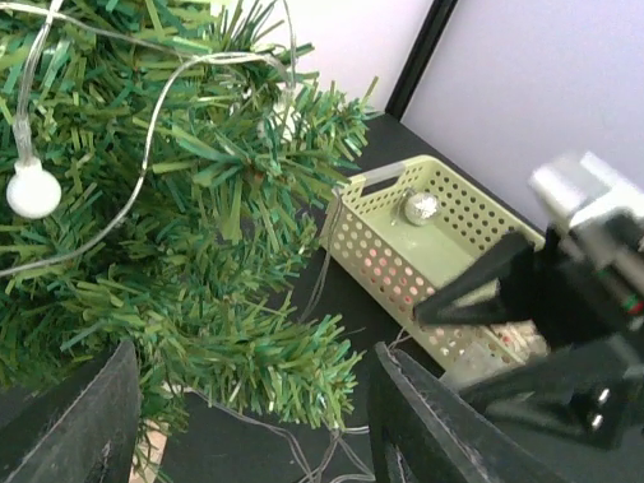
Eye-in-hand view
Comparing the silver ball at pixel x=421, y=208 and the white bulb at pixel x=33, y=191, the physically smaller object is the white bulb.
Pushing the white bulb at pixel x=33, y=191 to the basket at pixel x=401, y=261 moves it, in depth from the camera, farther
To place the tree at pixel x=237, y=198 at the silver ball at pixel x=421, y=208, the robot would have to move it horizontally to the right in the image.
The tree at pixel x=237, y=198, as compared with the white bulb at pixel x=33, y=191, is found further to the right in the image.
